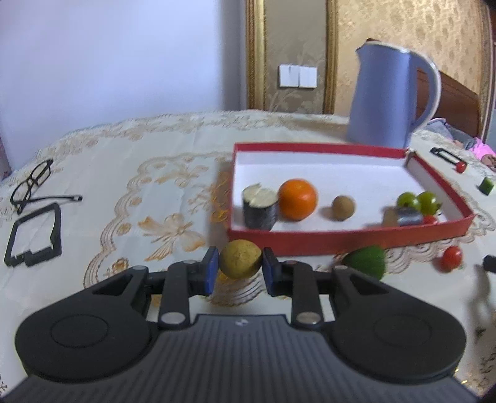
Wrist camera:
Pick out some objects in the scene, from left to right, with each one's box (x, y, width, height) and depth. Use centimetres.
red and white box: [228, 143, 246, 113]; 31.2 cm
orange fruit: [278, 179, 39, 42]; 22.5 cm
green avocado: [342, 246, 44, 34]; 15.7 cm
blue pitcher: [348, 41, 93, 107]; 37.1 cm
red cherry tomato: [423, 215, 15, 9]; 19.5 cm

